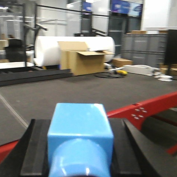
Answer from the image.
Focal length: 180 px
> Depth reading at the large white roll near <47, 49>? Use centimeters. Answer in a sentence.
The depth of the large white roll near <47, 49> is 193.7 cm.
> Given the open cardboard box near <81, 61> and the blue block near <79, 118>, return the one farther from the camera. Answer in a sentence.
As for the open cardboard box near <81, 61> and the blue block near <79, 118>, the farther away is the open cardboard box.
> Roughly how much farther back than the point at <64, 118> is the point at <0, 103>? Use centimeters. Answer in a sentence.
The point at <0, 103> is farther from the camera than the point at <64, 118> by 101.2 cm.
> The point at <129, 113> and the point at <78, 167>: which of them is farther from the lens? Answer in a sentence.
Comparing the point at <78, 167> and the point at <129, 113>, the more distant object is the point at <129, 113>.
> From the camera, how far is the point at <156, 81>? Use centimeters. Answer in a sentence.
The estimated depth of the point at <156, 81> from the camera is 167.7 cm.
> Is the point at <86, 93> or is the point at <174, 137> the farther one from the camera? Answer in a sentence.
Of the pair the point at <86, 93> and the point at <174, 137>, the one farther out is the point at <174, 137>.
